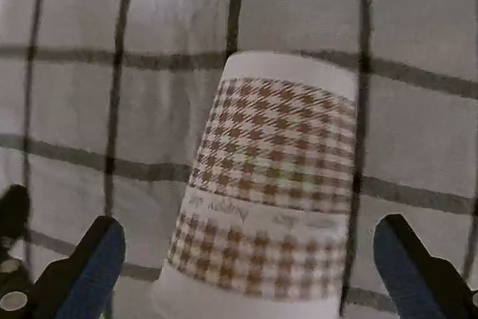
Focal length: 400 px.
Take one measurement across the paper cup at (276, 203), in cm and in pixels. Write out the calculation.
Actual span ~ 5.7 cm
Edge pixels: (185, 192), (351, 212)
Span in pixels = sqrt((351 - 185)**2 + (212 - 192)**2) = 167 px
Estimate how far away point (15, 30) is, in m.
0.206
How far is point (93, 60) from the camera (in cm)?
19.4
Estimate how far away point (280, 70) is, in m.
0.131
